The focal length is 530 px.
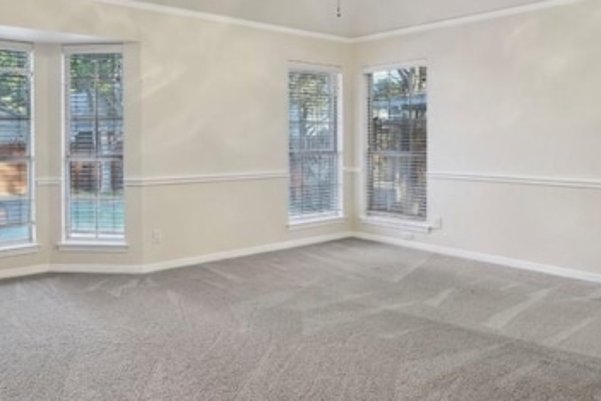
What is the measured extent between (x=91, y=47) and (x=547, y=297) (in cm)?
452

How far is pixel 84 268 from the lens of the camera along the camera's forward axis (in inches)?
195

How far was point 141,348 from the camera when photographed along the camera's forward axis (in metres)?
3.29

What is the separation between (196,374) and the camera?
2982mm

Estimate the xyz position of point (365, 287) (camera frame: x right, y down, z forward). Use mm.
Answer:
(537, 730, 4786)

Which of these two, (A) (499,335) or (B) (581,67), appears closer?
(A) (499,335)

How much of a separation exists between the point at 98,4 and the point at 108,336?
2902 mm

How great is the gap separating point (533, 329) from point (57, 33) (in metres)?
4.36

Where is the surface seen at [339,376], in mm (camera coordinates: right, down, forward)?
(197, 944, 3047)

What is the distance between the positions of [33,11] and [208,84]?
5.85 ft

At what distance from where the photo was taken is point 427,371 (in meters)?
3.17

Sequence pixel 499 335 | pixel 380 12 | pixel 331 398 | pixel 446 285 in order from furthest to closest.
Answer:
pixel 380 12 → pixel 446 285 → pixel 499 335 → pixel 331 398

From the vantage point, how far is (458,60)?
577 cm

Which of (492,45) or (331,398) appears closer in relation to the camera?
(331,398)

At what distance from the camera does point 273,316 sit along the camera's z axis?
156 inches

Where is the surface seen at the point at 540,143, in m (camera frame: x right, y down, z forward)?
(2.24, -0.57, 5.31)

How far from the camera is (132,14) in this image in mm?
4714

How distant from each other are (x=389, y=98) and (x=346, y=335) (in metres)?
3.68

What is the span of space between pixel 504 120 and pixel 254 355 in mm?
3656

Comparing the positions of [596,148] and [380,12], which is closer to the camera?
[596,148]

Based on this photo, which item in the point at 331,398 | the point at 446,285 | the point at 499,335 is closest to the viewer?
the point at 331,398

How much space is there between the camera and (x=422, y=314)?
413 centimetres

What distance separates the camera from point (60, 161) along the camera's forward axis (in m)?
4.90
